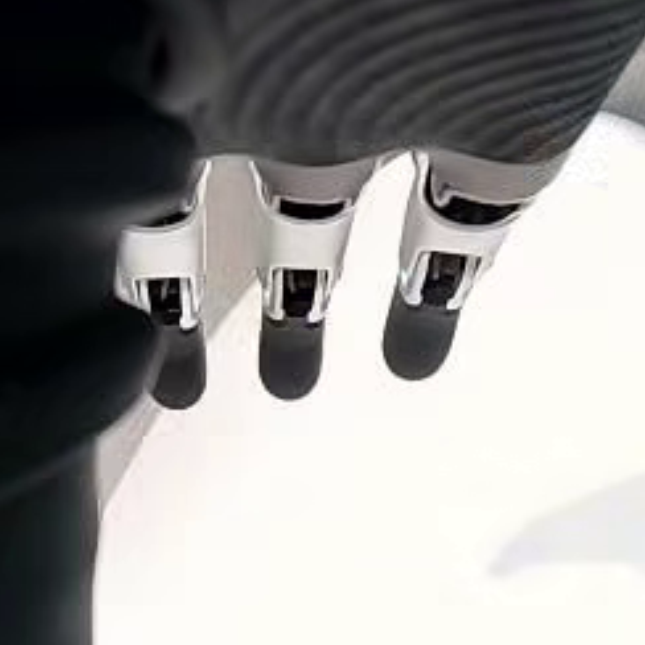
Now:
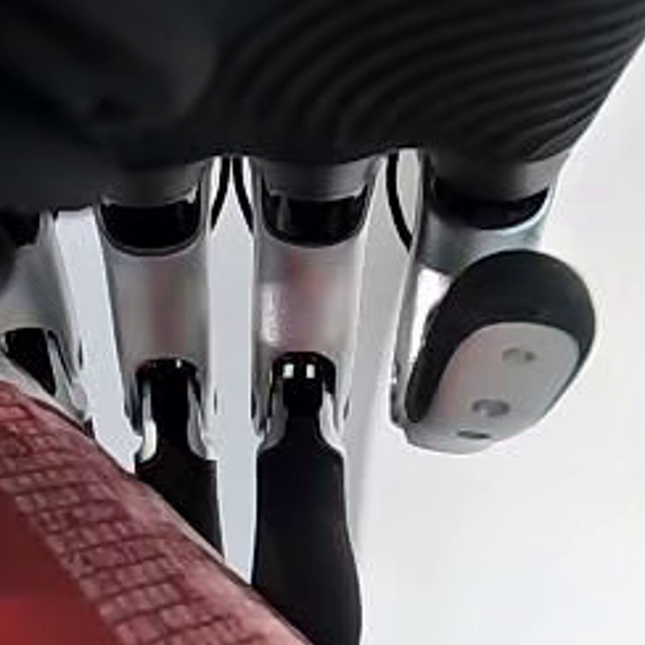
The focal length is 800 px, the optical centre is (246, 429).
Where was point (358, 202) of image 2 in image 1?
on the gripper
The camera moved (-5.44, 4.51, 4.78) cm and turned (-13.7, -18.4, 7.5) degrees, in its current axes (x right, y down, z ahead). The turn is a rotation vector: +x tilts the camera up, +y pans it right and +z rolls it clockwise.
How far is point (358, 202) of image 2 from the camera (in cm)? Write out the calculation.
Match in image 1: it moves with the camera, so can't triangulate
Depth by eye ≈ 12.1 cm
